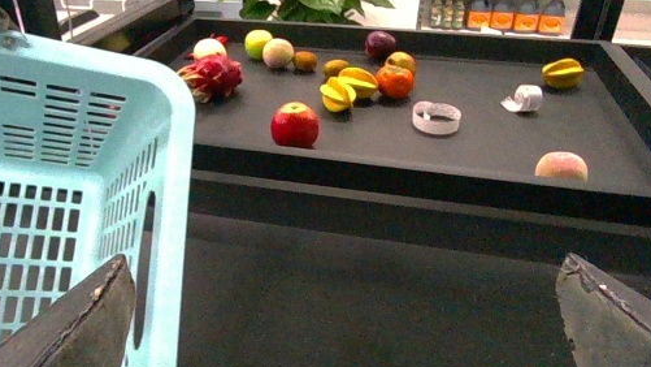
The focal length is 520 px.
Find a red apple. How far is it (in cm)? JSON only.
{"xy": [294, 124], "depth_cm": 98.7}
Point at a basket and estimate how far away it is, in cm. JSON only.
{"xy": [17, 223], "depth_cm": 45.8}
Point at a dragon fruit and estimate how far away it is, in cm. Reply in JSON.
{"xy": [211, 76], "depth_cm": 117.7}
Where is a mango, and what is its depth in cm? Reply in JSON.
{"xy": [564, 70], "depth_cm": 121.9}
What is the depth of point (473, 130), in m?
1.068
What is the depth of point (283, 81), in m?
1.300
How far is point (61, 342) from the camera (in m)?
0.074
